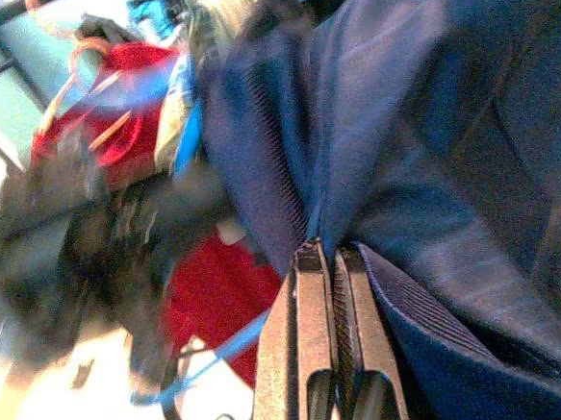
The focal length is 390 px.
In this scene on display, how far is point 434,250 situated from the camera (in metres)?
0.100

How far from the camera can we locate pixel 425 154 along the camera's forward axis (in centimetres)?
10.7

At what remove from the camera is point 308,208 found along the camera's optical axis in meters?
0.114

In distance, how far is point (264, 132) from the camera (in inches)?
4.86

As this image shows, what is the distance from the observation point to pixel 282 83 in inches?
4.89

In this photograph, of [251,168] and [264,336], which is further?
[251,168]

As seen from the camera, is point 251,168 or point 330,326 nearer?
point 330,326

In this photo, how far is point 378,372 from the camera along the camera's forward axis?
64mm

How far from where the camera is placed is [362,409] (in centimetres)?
6.4

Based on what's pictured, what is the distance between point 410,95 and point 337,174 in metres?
0.030

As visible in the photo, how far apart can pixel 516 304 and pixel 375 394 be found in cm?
4.2

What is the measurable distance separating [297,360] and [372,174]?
0.176 ft

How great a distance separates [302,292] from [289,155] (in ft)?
0.181

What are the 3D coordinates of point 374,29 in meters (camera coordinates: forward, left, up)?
(0.114, -0.028, 0.054)

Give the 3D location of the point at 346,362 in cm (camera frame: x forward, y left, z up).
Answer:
(6.8, -1.2, -2.6)

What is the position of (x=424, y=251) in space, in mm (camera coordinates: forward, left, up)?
(100, -37, -11)

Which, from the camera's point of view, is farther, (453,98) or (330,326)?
(453,98)

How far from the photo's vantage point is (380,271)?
0.081 meters

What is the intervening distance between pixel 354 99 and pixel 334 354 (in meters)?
0.069

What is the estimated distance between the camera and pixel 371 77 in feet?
0.350

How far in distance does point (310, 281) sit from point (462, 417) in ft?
0.115
